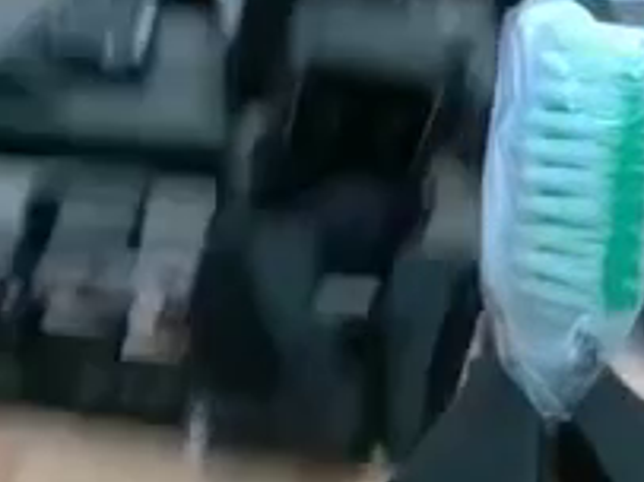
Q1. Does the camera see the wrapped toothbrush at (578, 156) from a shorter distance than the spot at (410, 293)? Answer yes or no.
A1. yes

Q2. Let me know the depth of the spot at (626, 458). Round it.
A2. 0.08 m

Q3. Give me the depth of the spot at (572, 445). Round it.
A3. 0.08 m

